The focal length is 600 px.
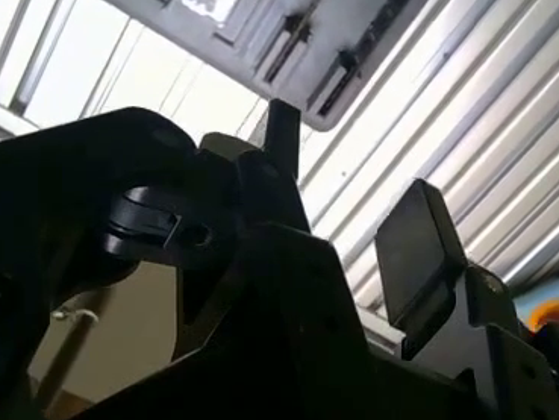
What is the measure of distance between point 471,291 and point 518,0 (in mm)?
266

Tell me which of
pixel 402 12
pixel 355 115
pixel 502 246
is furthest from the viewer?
pixel 502 246

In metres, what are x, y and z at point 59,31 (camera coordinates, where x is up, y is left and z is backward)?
(0.105, 0.128, -0.357)

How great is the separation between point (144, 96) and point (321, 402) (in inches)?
13.05

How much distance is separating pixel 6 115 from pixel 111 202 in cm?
33.6

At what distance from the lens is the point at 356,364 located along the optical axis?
7.5cm

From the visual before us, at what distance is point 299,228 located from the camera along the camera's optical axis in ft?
0.35

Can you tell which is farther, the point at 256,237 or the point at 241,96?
the point at 241,96

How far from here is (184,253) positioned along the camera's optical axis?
0.10 metres

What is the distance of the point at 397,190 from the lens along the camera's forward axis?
393 millimetres

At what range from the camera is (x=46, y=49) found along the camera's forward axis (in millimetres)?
364

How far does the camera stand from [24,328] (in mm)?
68

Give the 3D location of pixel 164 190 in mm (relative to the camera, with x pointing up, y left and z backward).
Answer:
(3, 18, -97)

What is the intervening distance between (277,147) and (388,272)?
0.04 metres

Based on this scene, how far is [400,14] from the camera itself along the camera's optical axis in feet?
1.07

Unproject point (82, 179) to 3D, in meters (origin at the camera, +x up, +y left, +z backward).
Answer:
(0.005, 0.029, -0.092)

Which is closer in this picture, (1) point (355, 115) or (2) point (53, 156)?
(2) point (53, 156)

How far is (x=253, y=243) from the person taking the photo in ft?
0.31

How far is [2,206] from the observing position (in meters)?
0.08

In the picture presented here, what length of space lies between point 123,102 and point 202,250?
293 mm

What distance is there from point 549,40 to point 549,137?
0.204ft

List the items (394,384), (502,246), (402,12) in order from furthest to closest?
(502,246) → (402,12) → (394,384)

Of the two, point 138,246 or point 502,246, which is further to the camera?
point 502,246
